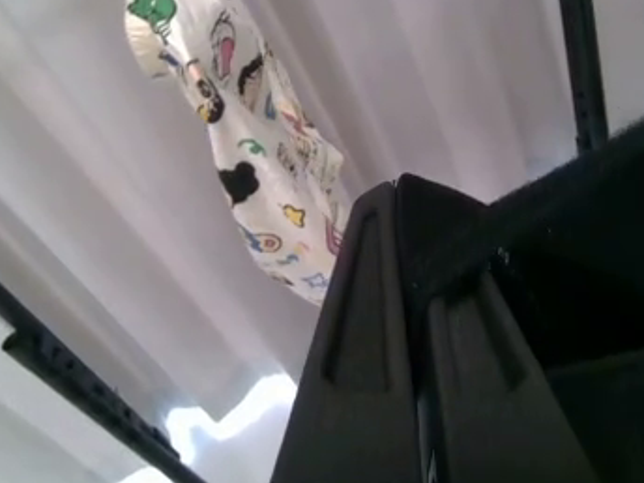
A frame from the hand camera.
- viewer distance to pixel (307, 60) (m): 1.13
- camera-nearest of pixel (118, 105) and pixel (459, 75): pixel (118, 105)
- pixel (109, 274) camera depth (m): 1.18
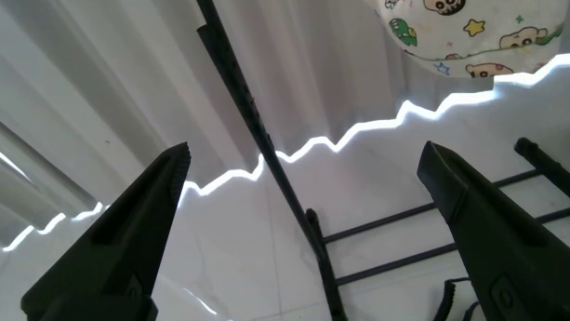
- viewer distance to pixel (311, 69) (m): 1.05
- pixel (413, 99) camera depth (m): 1.19
